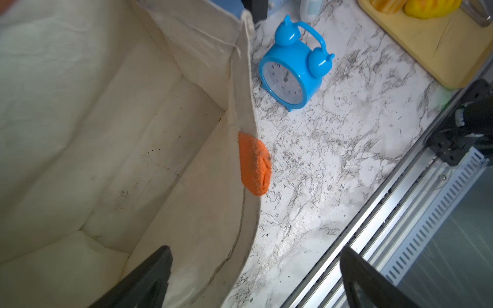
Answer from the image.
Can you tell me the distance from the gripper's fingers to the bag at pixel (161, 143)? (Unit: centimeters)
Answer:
28.5 centimeters
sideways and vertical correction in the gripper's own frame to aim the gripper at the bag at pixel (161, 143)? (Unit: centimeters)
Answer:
16.5 centimeters left, 3.4 centimeters down
